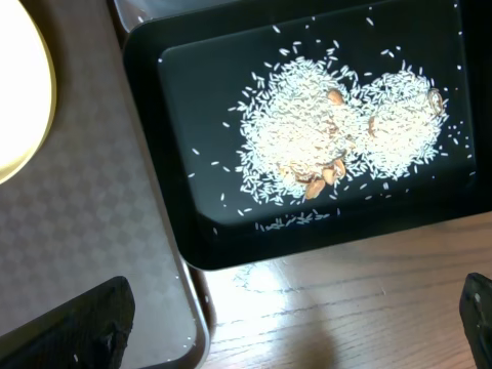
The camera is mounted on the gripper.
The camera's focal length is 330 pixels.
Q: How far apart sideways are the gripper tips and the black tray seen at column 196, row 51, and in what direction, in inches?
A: 3.0 inches left
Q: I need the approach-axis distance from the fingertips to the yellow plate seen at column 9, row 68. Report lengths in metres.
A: 0.201 metres
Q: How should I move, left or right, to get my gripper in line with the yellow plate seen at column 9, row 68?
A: Left
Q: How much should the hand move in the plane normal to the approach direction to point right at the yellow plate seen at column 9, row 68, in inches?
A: 8.8 inches left; 1.8 inches up
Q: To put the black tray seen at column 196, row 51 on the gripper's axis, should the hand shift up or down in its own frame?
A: Up
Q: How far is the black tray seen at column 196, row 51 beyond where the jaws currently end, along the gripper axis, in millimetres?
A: 213 millimetres
